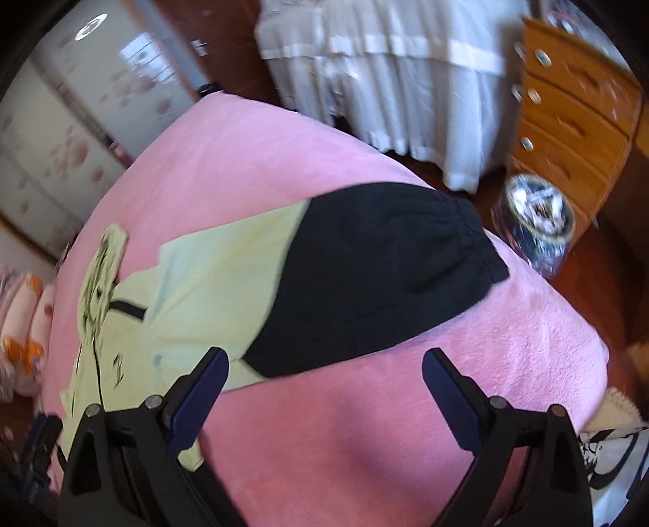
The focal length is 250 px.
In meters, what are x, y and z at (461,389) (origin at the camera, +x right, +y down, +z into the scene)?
(0.049, 0.040, 0.073)

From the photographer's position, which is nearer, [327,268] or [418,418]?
[418,418]

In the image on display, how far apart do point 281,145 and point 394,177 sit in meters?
0.205

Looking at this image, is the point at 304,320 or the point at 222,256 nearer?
the point at 304,320

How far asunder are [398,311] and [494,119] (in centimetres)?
75.0

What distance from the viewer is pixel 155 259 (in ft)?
1.227

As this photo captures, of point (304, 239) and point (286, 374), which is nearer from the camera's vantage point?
point (286, 374)

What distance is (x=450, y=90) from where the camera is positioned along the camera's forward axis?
481mm

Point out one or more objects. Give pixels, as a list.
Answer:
- dresser [576, 121]

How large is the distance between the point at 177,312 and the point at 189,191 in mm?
278

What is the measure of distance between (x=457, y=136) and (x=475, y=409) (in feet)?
2.496

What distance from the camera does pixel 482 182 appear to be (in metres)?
0.723

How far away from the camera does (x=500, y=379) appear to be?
15.3 cm

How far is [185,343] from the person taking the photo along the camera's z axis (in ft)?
0.817

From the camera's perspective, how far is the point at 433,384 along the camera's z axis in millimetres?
94

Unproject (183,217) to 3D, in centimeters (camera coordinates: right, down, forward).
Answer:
(-25.8, -10.9, 38.9)

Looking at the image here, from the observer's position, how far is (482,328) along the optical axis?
0.176 meters

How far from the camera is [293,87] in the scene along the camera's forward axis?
39.14 inches
